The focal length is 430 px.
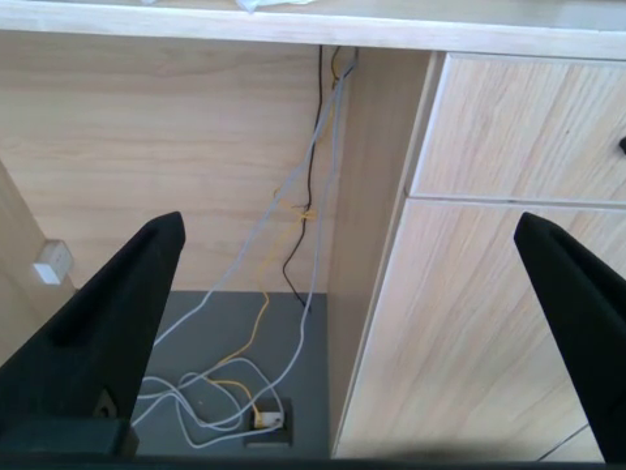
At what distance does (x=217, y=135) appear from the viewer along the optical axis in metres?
0.95

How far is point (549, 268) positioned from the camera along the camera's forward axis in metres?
0.11

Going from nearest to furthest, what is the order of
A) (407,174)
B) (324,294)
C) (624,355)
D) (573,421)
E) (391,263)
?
(624,355)
(407,174)
(391,263)
(573,421)
(324,294)

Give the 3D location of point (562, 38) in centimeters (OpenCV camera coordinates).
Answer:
(15.4, -12.0, 26.8)

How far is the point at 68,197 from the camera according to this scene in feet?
3.57

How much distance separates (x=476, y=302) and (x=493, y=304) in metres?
0.02

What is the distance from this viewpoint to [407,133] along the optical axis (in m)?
0.34

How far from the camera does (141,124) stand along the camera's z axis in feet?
3.07

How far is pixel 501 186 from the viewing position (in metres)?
0.36

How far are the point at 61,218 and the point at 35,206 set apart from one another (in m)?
0.06

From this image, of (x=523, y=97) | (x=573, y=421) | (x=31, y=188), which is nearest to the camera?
(x=523, y=97)

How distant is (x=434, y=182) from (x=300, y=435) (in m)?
0.91

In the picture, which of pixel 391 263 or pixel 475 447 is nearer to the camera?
pixel 391 263

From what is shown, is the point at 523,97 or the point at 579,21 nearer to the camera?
the point at 579,21

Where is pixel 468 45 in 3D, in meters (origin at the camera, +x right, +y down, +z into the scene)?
(0.098, -0.117, 0.272)

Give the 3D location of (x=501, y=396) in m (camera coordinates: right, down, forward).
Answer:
(0.296, 0.251, 0.667)

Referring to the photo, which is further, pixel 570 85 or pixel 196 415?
pixel 196 415

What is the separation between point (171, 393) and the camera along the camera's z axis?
1.13 meters

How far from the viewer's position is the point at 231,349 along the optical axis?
120.8 centimetres

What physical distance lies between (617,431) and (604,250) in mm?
397

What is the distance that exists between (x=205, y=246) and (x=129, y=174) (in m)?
0.27

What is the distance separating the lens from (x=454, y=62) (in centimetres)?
28.2

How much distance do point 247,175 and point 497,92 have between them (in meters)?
0.77
